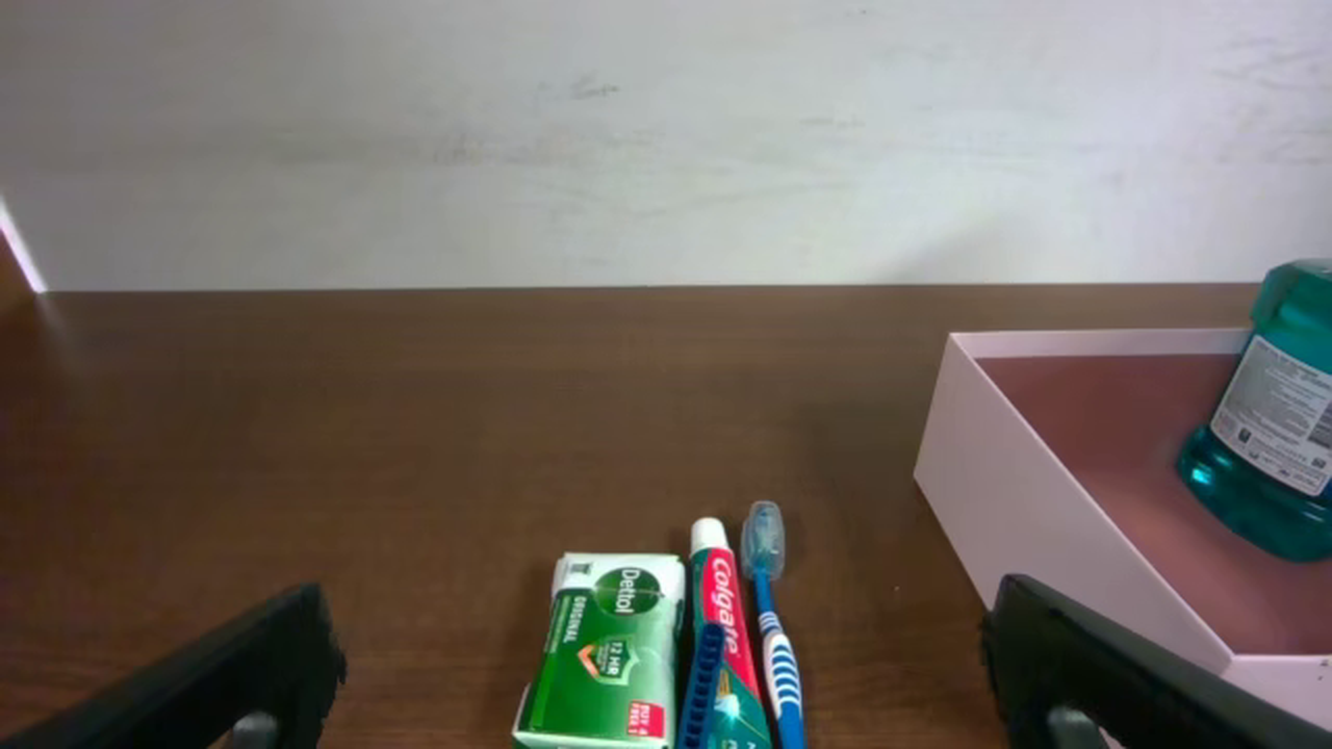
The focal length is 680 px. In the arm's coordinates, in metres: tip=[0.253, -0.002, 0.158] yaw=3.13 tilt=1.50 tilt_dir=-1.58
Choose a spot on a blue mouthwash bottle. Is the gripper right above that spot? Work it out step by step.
Blue mouthwash bottle: at (1256, 460)
Going straight down, the gripper lands: below the picture
Offset right in the picture ≈ 0.289 m
Offset up in the picture ≈ 0.200 m
Picture right, in the arm's axes = (cos(yaw), sin(yaw)) = (cos(3.13), sin(3.13)) = (-1.000, 0.012)
Picture up, in the arm's axes = (-sin(yaw), cos(yaw)) = (-0.012, -1.000)
Move = offset right * picture right + offset up * picture up = 0.289 * (-1.000, 0.012) + 0.200 * (-0.012, -1.000) = (-0.291, -0.197) m
New position = tip + move = (0.253, -0.002) + (-0.291, -0.197) = (-0.038, -0.199) m
Length of the move = sqrt((-0.291)^2 + (-0.197)^2) = 0.351 m
Lined up (within 0.02 m)? 0.351 >= 0.02, so no
